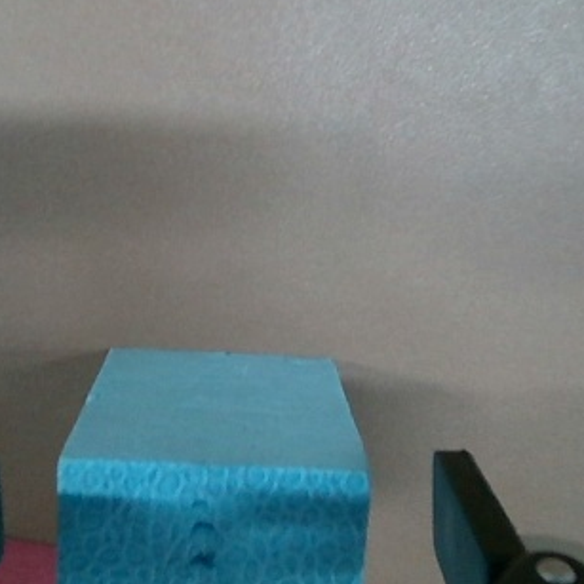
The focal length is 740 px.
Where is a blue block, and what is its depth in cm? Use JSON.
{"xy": [214, 468], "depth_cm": 13.5}
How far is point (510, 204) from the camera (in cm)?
19.0
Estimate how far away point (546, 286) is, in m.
0.193
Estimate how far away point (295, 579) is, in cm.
13.7
